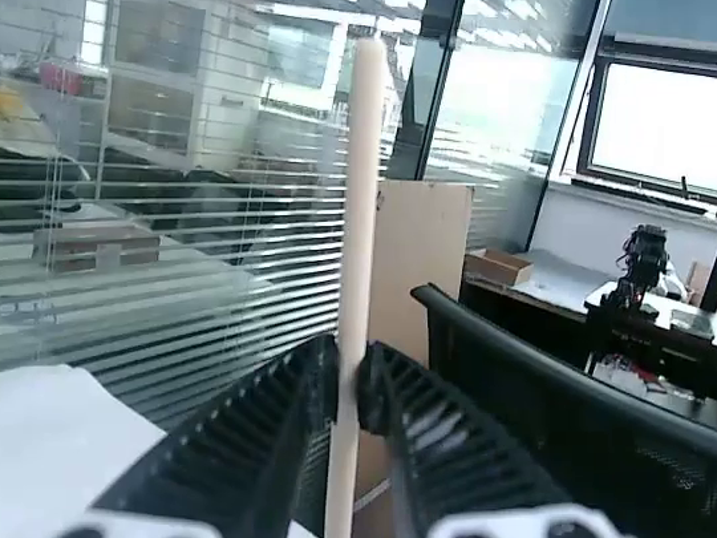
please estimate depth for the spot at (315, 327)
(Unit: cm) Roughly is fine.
Approx. 116 centimetres
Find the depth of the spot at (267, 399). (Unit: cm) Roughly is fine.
Approx. 11 centimetres
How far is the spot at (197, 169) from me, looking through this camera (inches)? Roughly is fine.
Approx. 34 inches
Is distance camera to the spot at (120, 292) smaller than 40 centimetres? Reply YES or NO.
NO
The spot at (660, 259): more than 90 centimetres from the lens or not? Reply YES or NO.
YES
